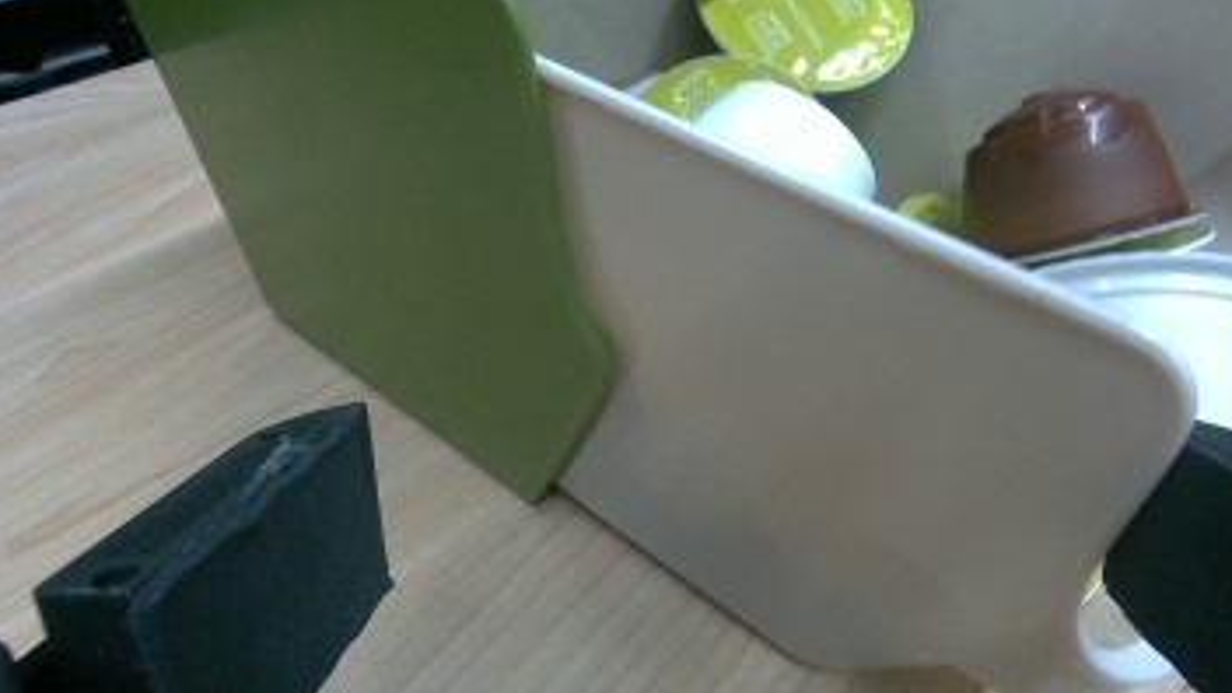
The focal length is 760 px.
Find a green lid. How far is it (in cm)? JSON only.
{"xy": [827, 36], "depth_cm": 18.2}
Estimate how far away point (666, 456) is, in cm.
14.7
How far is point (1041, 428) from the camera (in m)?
0.080
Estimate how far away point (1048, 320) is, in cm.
7.3
